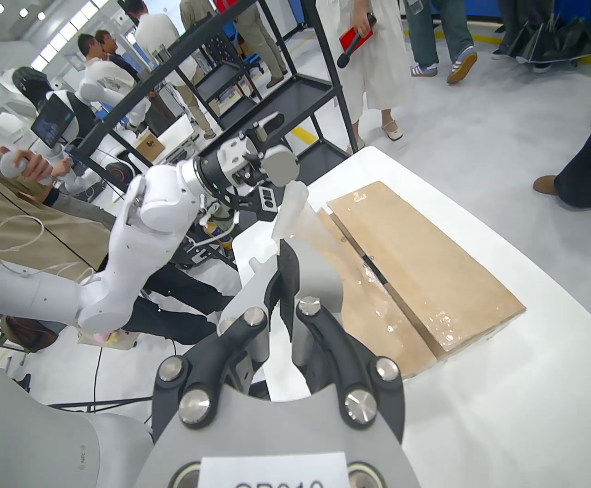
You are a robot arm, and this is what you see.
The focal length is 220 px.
### What's the depth of the surface at (429,386) in this frame?
37.7 centimeters

### Is the surface at (104,97) nearer to the point the photo was taken from than the surface at (188,197)?
No

### the camera and the surface at (358,114) less than 300 centimeters apart?
Yes

### camera to the surface at (334,54) distance pls
103.3 centimeters

